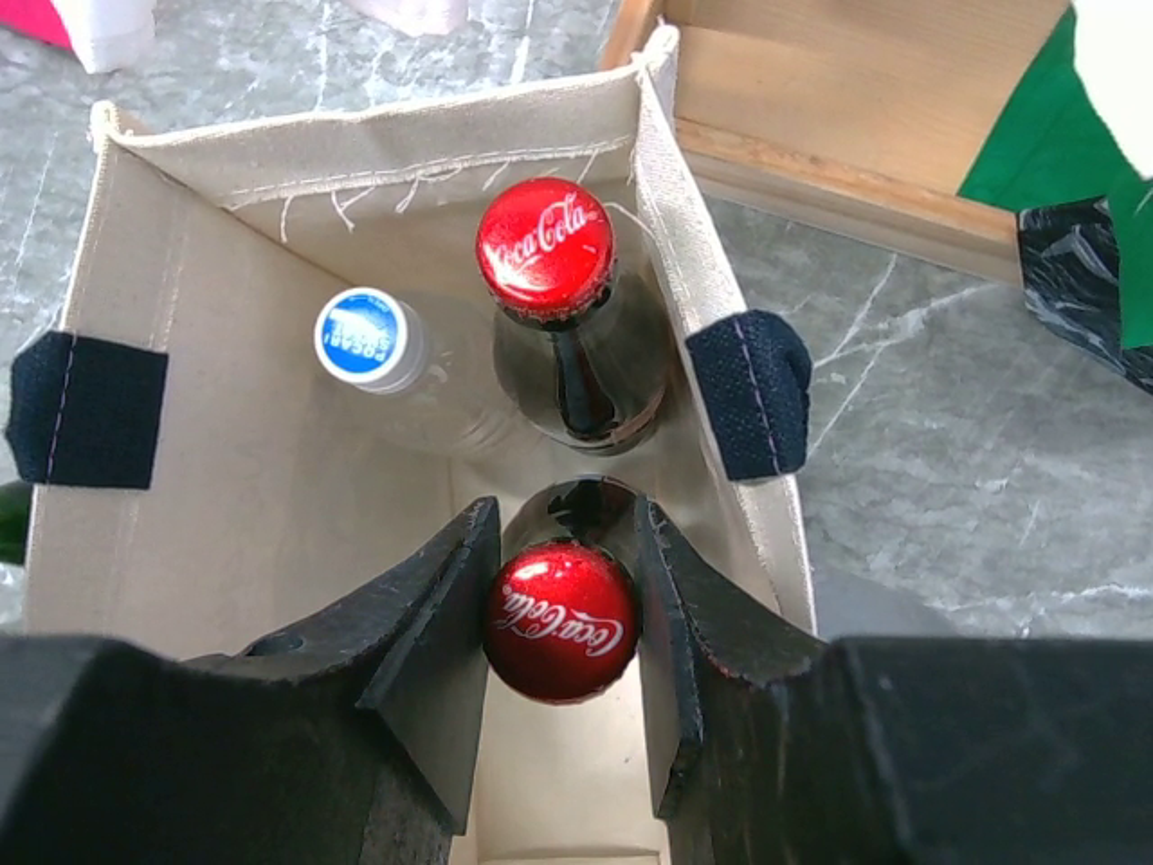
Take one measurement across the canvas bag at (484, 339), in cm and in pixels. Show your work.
True span ≈ 18.2 cm
Opposite edges: (17, 360), (776, 327)
Span in pixels = √((776 - 17)² + (360 - 327)²) = 760 px
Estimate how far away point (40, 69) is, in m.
0.458
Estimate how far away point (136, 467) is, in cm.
19.2
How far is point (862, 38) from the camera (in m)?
0.418
